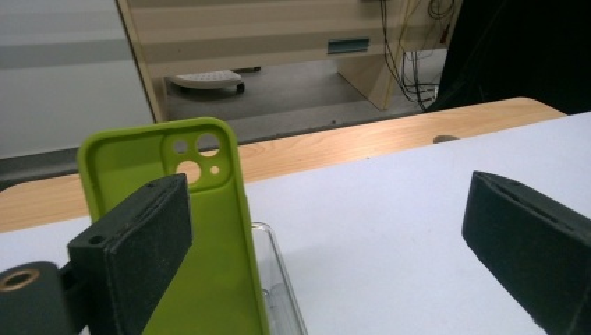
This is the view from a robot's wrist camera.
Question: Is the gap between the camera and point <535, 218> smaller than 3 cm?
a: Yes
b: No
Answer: b

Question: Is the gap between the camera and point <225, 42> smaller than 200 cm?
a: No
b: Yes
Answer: b

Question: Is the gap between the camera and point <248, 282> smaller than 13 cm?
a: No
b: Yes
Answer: a

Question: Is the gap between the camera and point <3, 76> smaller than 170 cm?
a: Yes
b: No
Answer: a

